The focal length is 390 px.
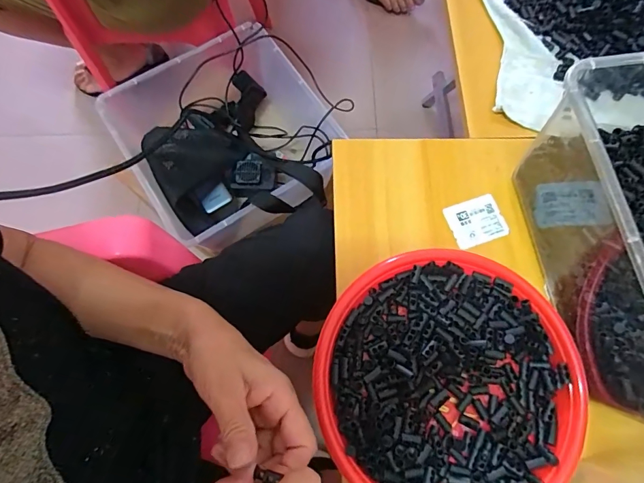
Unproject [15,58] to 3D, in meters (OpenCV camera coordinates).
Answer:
(-0.750, -0.449, 0.962)

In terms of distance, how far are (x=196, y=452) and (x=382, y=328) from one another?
0.23 meters

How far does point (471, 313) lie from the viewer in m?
0.38

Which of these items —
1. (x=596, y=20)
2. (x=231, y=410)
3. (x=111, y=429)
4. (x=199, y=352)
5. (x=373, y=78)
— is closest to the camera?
(x=231, y=410)

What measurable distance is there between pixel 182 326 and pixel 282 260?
190 millimetres

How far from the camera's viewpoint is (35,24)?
761 mm

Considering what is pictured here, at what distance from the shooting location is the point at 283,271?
0.48m

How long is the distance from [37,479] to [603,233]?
1.689 ft

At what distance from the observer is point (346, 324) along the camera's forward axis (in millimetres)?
376

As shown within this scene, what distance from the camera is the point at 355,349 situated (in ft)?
1.22

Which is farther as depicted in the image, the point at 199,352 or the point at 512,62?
the point at 512,62

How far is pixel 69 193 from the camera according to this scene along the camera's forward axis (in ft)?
2.40

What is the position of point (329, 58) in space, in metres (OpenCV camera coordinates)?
(0.023, -0.586, 1.259)

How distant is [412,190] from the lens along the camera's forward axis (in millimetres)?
441

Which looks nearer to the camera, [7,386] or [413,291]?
[7,386]

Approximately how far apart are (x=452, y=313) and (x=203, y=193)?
471 millimetres

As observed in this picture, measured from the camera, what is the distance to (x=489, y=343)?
371mm

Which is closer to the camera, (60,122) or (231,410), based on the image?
(231,410)

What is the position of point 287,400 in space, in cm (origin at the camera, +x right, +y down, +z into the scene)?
(-2.4, 11.1, 27.5)

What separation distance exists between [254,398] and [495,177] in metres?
0.35

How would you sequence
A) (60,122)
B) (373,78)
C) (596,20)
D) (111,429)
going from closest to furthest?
(111,429), (596,20), (60,122), (373,78)

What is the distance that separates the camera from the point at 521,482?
0.34 metres

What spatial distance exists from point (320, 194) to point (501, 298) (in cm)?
31.3
